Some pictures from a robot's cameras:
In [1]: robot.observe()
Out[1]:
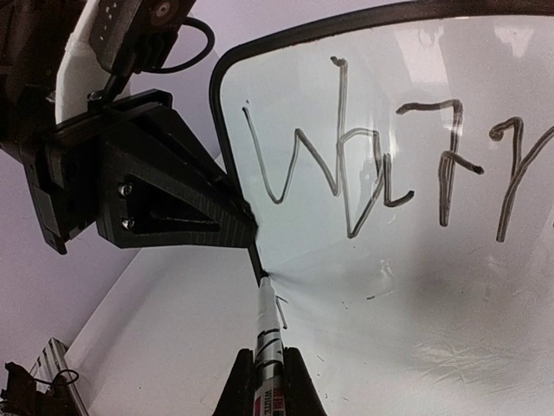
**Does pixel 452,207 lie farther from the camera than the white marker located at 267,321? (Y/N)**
N

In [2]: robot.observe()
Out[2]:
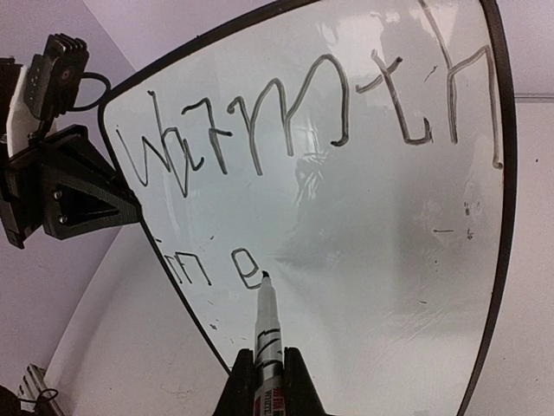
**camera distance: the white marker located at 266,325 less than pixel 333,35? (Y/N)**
N

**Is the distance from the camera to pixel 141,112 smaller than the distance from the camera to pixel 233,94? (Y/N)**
N

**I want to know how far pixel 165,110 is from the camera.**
Approximately 13.9 cm.

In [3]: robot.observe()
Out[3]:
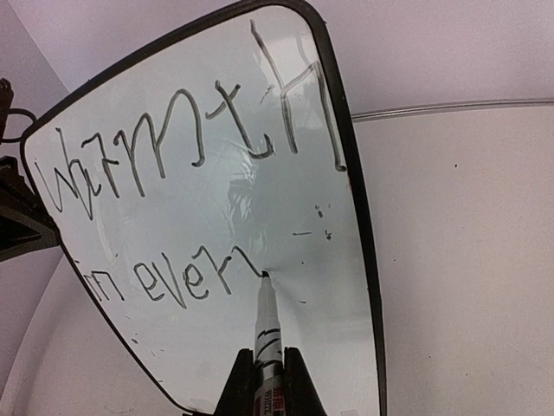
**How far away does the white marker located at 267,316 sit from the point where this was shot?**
Maybe 11.0 cm.

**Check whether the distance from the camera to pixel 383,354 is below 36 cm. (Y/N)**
Y

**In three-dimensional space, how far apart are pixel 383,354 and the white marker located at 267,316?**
It's about 9.5 cm.

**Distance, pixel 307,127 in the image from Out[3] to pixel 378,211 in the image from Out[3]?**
My estimate is 28.5 cm.

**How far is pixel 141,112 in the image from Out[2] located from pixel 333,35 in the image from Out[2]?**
Approximately 10.7 cm.

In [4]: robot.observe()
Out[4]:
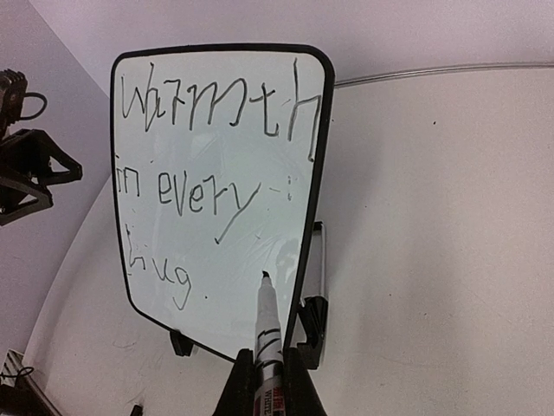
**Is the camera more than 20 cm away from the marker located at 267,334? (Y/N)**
N

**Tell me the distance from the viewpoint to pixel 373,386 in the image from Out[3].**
The depth is 17.3 cm.

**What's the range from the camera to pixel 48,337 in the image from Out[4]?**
Looks like 48.2 cm.

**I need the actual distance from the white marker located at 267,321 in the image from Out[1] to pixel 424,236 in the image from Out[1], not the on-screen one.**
Around 6.5 cm.

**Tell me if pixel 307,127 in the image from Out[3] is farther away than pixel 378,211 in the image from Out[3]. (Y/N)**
N

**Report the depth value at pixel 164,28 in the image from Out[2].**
Approximately 55.4 cm.

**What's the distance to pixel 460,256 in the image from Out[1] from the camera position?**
I'd say 8.1 cm.

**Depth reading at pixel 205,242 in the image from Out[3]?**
I'd estimate 14.9 cm.

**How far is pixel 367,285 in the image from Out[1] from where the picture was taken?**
Roughly 10.8 cm.

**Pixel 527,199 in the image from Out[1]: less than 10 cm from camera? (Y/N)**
Y

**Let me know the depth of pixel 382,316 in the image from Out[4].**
26.7 cm from the camera.

